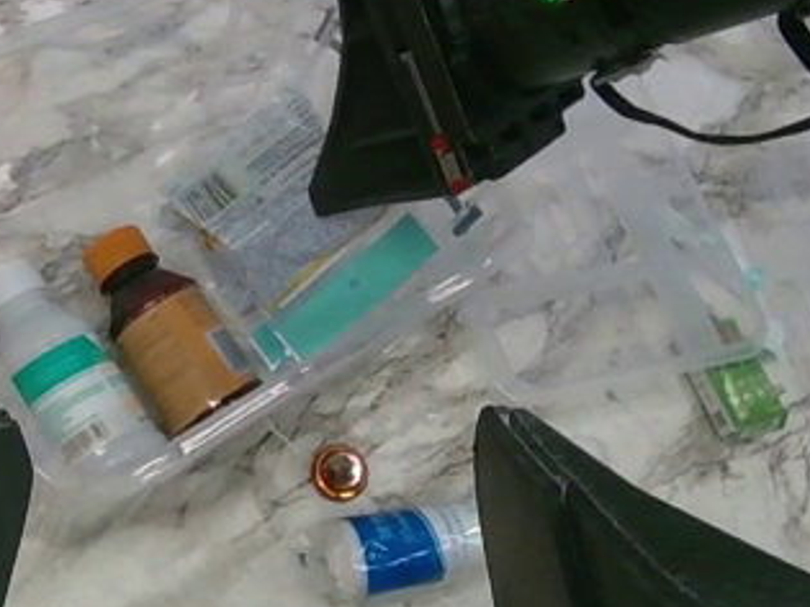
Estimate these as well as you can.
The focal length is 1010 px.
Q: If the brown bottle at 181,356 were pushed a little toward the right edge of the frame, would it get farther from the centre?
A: No.
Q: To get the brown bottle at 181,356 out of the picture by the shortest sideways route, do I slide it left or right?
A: Left.
